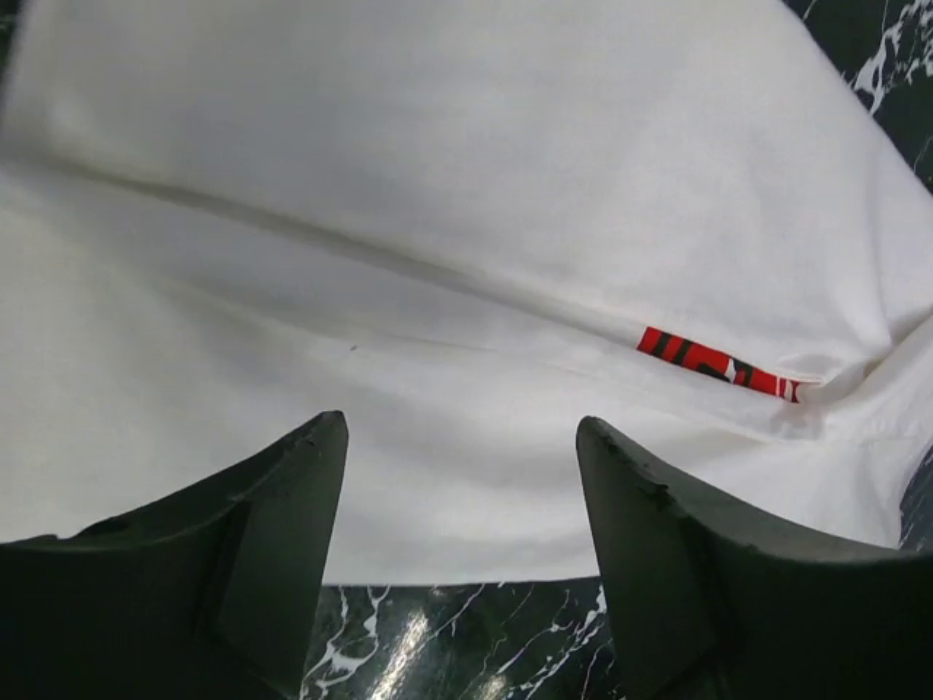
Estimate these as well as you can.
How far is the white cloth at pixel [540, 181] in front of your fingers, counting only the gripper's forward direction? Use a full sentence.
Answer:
The white cloth at pixel [540, 181] lies ahead of the gripper tips, along the gripper axis, by 85 mm.
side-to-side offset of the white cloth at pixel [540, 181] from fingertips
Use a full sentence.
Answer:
The TCP must translate sideways to align with the white cloth at pixel [540, 181], by 25 mm right.
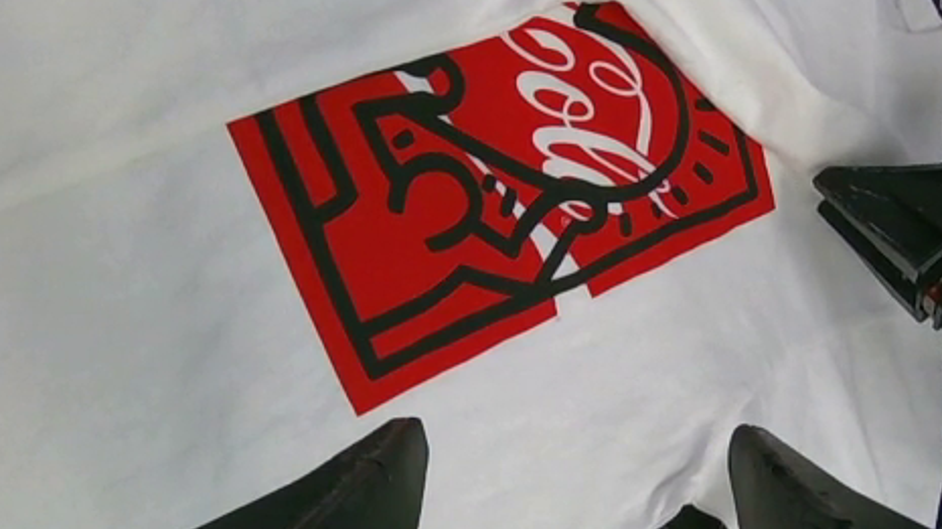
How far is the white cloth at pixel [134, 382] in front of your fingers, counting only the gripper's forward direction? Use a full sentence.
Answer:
The white cloth at pixel [134, 382] lies ahead of the gripper tips, along the gripper axis, by 83 mm.
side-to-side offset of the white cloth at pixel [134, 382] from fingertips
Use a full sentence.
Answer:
The TCP must translate sideways to align with the white cloth at pixel [134, 382], by 157 mm left.
